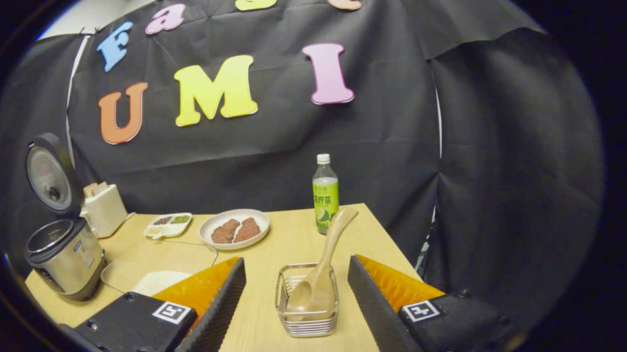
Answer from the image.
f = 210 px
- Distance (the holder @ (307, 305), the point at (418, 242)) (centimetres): 90
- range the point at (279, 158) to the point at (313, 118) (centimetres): 22
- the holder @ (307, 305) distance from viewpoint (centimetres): 21
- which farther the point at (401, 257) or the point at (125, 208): point at (125, 208)
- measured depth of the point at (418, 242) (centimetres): 90
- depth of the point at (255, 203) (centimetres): 83
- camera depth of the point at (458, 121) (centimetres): 64
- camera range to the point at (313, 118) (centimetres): 77
